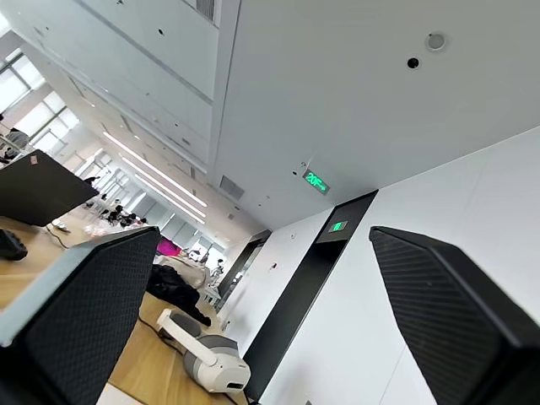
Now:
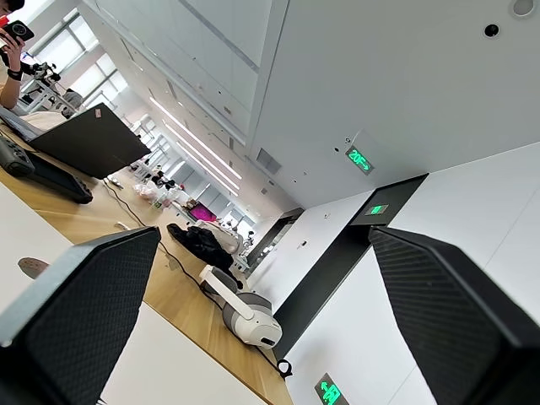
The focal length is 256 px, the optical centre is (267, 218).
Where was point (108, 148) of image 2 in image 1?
[49, 193]
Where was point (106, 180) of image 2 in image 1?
[50, 226]
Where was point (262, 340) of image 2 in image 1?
[229, 385]
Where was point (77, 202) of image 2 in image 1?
[9, 259]
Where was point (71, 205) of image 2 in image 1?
[2, 264]
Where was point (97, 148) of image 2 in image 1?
[36, 195]
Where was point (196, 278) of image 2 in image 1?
[153, 326]
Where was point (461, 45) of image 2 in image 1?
[391, 75]
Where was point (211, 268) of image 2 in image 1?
[169, 313]
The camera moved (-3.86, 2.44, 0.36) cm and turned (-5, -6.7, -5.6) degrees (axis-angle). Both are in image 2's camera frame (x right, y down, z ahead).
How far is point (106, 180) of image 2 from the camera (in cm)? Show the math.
In image 1: (50, 226)
Lens distortion: small
Corrected for the turn = (50, 226) rotated by (5, 6.7, 5.6) degrees = (97, 186)
Disparity in x = 97 - 106 = -9 px, too small to triangulate
Depth ~ 109.2 cm
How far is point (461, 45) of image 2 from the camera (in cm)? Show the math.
In image 1: (391, 75)
Lens distortion: small
Corrected for the turn = (391, 75) rotated by (5, 6.7, 5.6) degrees = (456, 48)
Disparity in x = 456 - 461 = -5 px, too small to triangulate
Depth ~ 131.8 cm
